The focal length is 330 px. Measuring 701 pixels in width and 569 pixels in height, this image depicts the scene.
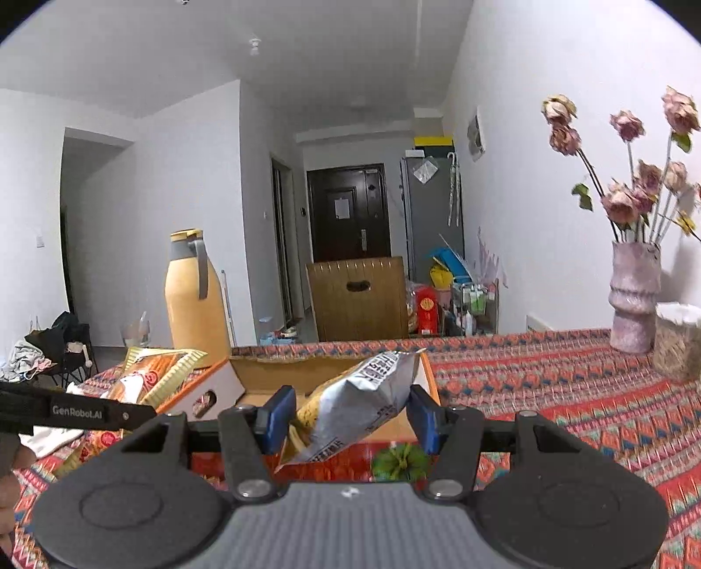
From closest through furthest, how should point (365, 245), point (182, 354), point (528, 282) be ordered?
point (182, 354) < point (528, 282) < point (365, 245)

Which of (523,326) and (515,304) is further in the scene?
(515,304)

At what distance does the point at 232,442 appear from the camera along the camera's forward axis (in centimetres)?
7.4

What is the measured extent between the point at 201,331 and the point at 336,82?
3.22m

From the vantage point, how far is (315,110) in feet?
11.47

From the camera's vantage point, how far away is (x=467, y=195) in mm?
2604

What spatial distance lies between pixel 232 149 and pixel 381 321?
2338mm

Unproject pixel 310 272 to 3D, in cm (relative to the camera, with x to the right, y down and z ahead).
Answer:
(-16.1, -17.2, 127.3)

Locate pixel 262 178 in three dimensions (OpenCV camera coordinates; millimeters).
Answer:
(-938, -1446, 3131)

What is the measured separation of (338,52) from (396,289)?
2.33 m

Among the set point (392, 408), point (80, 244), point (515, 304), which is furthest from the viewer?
point (80, 244)

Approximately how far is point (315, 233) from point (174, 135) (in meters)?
2.70

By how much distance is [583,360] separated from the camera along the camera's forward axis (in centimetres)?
52.4

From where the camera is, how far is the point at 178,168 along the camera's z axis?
264.1 centimetres

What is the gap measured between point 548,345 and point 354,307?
784mm

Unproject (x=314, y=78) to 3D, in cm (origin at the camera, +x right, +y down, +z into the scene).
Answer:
(-36.9, -237.2, 260.1)

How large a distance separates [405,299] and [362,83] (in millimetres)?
2805

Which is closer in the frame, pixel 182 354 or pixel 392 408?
pixel 392 408

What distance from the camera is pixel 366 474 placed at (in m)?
0.28

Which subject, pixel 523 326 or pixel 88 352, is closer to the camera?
pixel 523 326

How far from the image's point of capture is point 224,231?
9.045 feet

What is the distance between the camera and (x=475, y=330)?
6.948ft

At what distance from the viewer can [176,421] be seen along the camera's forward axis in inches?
3.18
